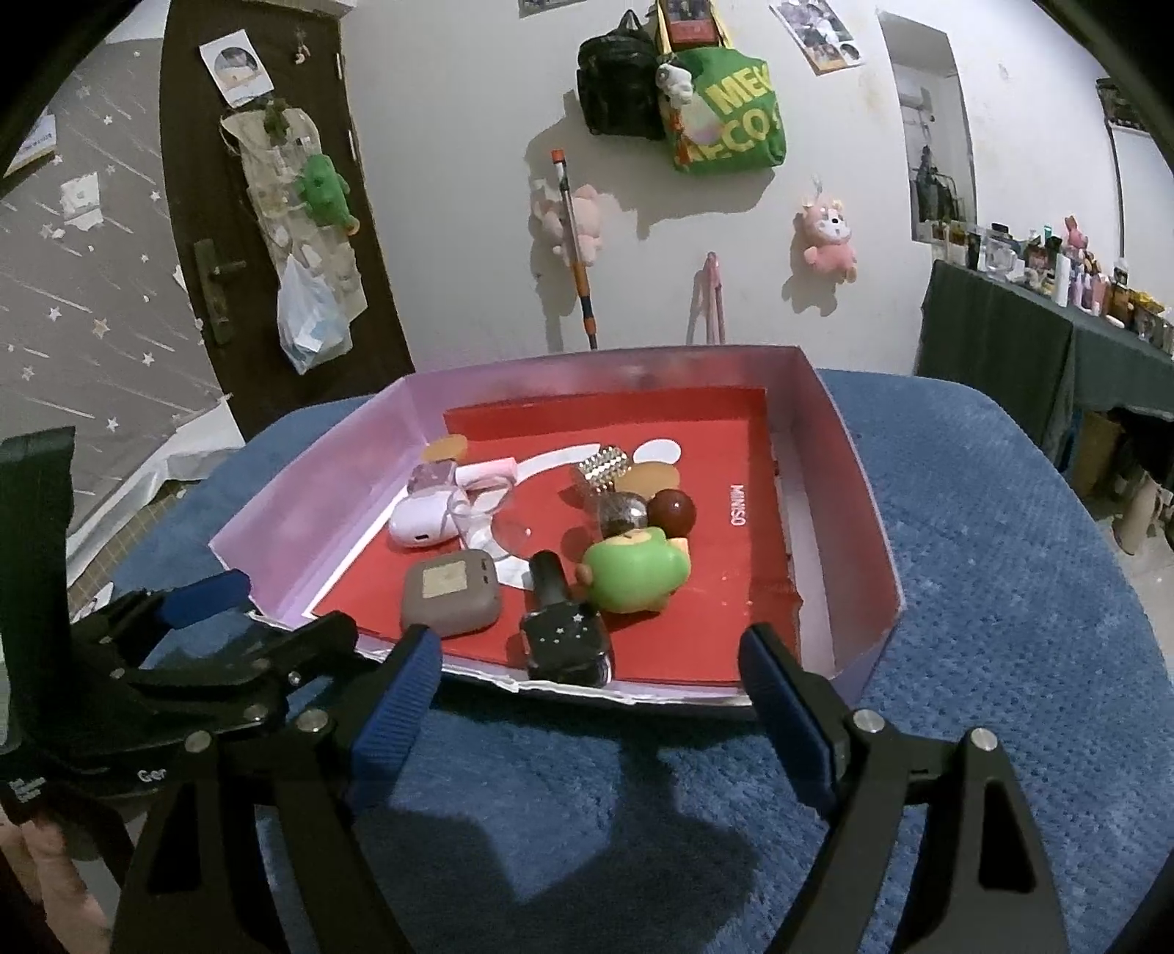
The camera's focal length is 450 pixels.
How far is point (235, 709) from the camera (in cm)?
8.6
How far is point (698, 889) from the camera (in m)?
0.102
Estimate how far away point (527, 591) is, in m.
0.224
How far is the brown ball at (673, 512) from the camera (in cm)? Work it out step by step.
Actual span: about 2.5 cm
Edges: (652, 497), (693, 526)
Span in pixels = sqrt((693 - 652)^2 + (526 - 497)^2) = 50 px
Distance from the camera = focal length * actual span / span in pixels = 450 * 2.5 / 50 = 22.5 cm
